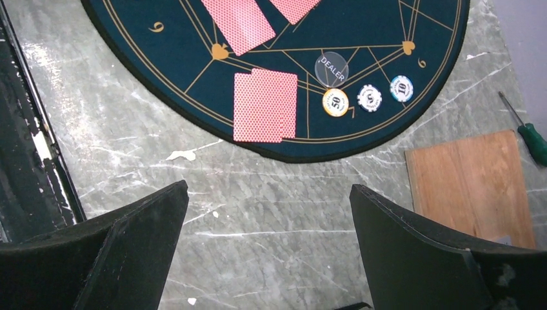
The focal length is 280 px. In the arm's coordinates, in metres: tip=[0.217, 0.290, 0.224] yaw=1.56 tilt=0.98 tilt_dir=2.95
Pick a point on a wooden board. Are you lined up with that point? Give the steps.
Wooden board: at (474, 181)
Spot straight below the gripper: (232, 181)
Gap right in the picture ≈ 0.384 m
Gap up in the picture ≈ -0.001 m
Picture right, in the arm's axes = (cos(yaw), sin(yaw)) = (cos(1.56), sin(1.56)) = (0.011, 1.000)
Picture up, in the arm's axes = (-sin(yaw), cos(yaw)) = (-1.000, 0.011)
Move = gap right * picture right + gap up * picture up = 0.384 * (0.011, 1.000) + (-0.001) * (-1.000, 0.011) = (0.005, 0.384) m
New position = tip + move = (0.217, 0.290) + (0.005, 0.384) = (0.222, 0.674) m
Distance to move = sqrt(0.005^2 + 0.384^2) = 0.384 m
Lined up (within 0.02 m)? 0.384 >= 0.02, so no
